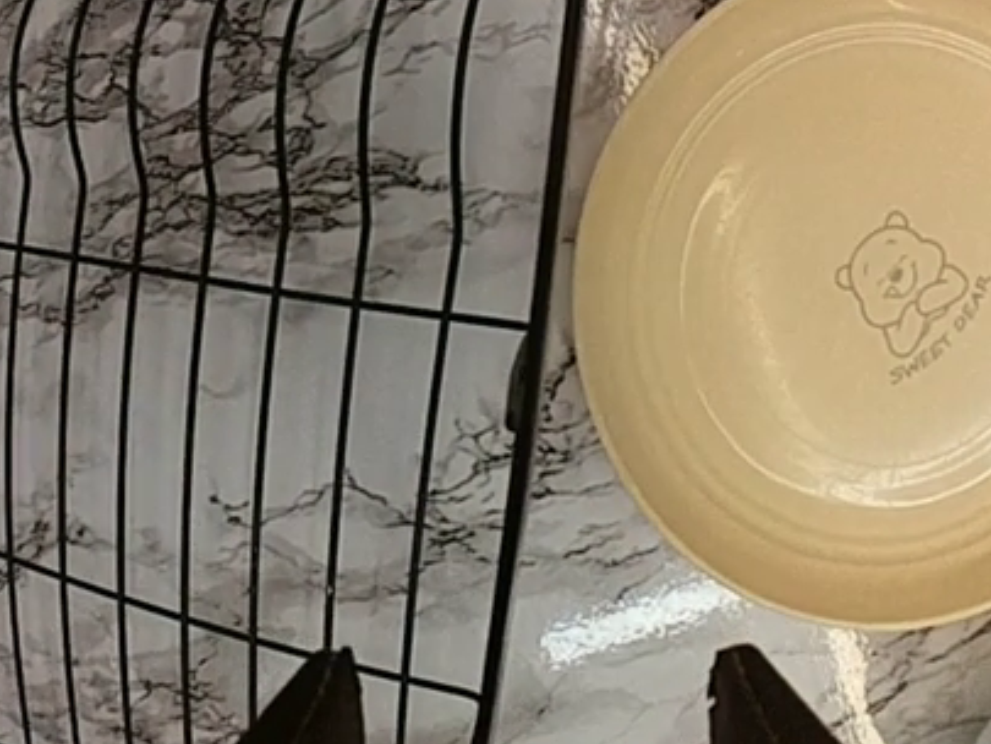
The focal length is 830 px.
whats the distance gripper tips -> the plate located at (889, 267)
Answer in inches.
~7.4 inches

